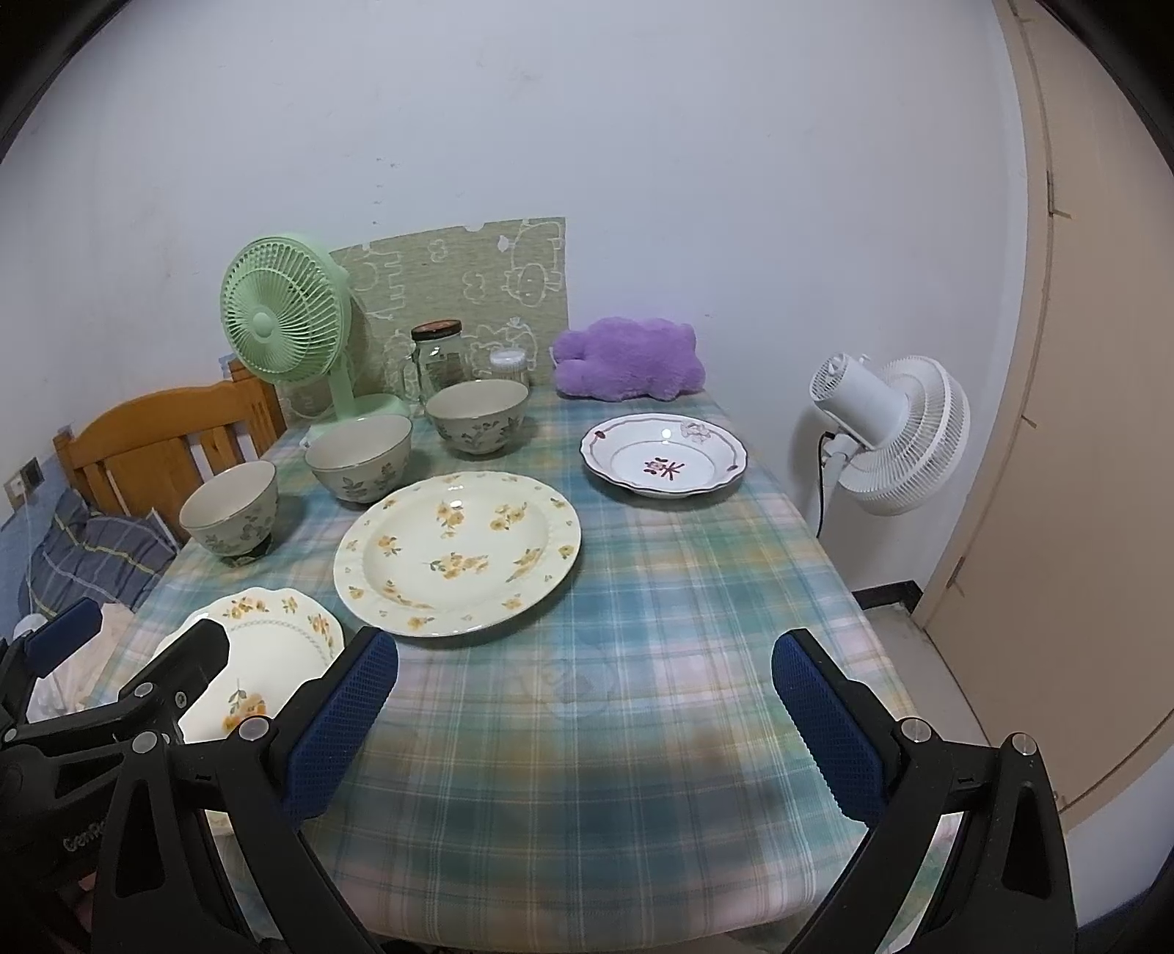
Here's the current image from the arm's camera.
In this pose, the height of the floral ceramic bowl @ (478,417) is 6.8 cm.
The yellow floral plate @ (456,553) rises 3.4 cm from the table.
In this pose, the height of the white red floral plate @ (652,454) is 2.6 cm.
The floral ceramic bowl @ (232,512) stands 7.1 cm high.
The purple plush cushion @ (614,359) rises 9.9 cm from the table.
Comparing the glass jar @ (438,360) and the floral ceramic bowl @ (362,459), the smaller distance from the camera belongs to the floral ceramic bowl.
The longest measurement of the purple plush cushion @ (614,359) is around 21.8 cm.
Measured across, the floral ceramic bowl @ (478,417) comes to 10.3 cm.
